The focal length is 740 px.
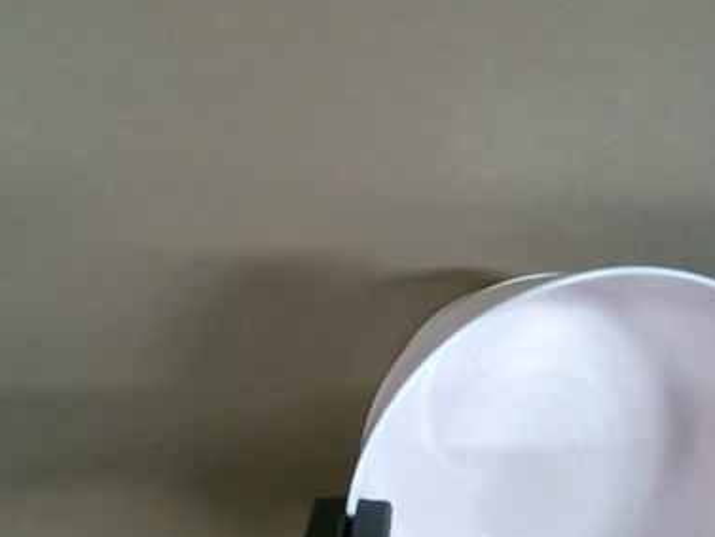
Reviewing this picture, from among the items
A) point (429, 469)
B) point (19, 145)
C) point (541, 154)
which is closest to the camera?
point (429, 469)

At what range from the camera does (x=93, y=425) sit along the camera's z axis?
27.5 cm

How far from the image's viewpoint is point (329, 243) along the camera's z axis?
27.9 cm

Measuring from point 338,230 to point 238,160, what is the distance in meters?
0.045

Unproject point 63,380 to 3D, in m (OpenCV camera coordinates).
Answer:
(-0.107, 0.041, 0.272)

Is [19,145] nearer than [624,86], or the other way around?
[19,145]

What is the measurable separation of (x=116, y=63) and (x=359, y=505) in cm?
18.3

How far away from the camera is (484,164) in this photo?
282 mm

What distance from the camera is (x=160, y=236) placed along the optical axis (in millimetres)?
271

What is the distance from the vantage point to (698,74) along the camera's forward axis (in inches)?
11.37

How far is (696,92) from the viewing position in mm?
289

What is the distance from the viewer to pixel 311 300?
0.280m

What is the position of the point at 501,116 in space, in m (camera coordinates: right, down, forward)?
(0.055, -0.058, 0.281)

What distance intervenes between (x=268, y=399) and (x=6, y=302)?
99 millimetres

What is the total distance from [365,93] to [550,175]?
79 mm

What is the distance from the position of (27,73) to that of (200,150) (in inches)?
2.47

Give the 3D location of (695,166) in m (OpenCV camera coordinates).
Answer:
(0.137, -0.042, 0.293)

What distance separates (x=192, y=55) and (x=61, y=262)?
0.087m

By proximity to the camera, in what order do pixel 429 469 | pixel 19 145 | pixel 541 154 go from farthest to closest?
pixel 541 154
pixel 19 145
pixel 429 469

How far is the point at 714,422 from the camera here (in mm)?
199

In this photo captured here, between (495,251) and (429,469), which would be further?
(495,251)

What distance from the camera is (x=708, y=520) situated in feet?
0.641

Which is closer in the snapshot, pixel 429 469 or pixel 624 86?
pixel 429 469
